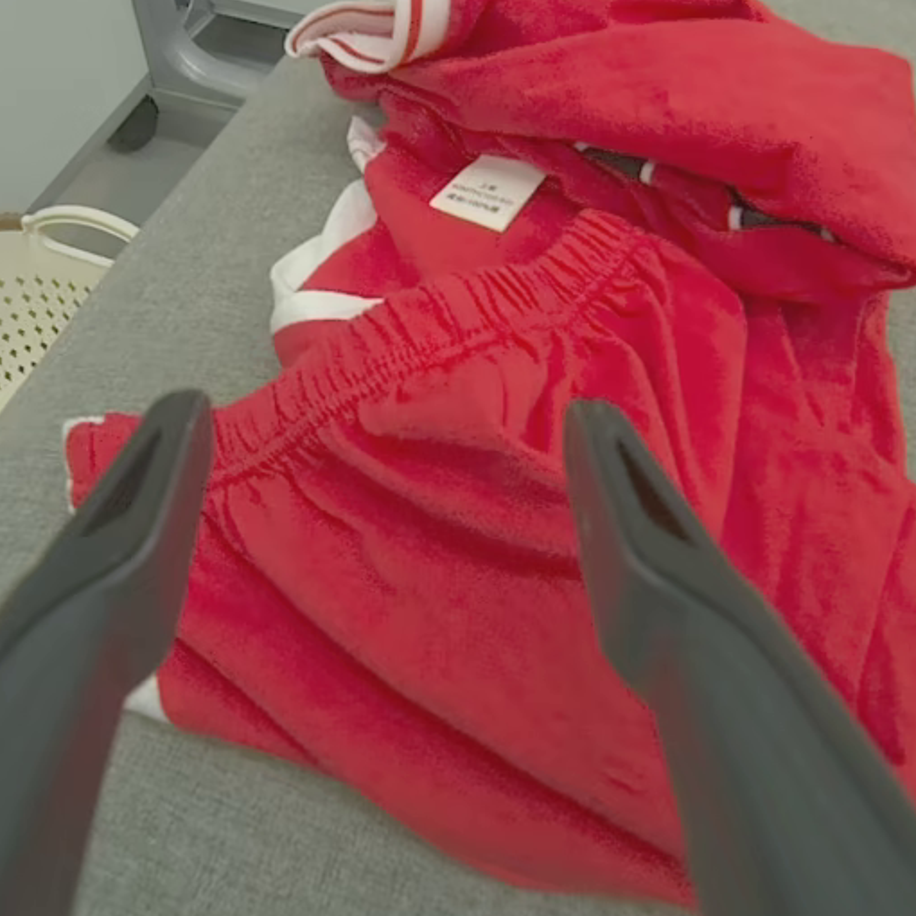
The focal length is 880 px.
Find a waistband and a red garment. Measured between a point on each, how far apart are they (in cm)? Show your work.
Waistband: pixel (469, 311), depth ≈ 17.6 cm
Red garment: pixel (388, 656), depth ≈ 16.3 cm
Offset in the image plane ≈ 6.7 cm
Depth offset = 17.6 - 16.3 = 1.3 cm
Total distance = √(offset in the image plane² + depth offset²) = √(6.7² + 1.3²) = 6.8 cm
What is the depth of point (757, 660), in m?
0.071
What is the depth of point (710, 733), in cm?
6.9
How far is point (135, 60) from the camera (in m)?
0.804
